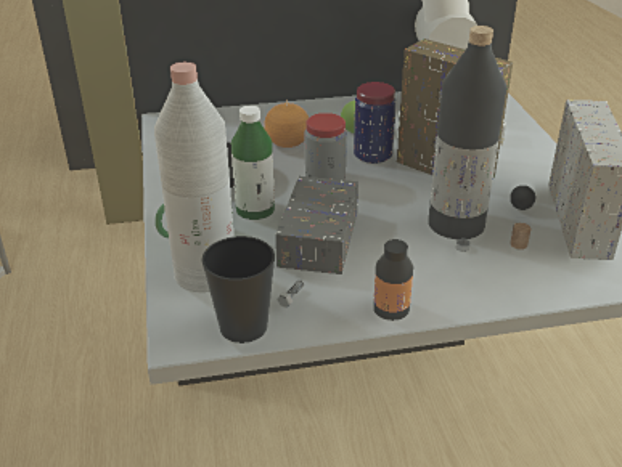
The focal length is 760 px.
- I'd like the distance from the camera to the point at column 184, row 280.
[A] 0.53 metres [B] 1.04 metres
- B
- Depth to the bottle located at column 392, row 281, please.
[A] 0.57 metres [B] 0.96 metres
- B
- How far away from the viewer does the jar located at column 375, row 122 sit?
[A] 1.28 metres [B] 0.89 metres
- A
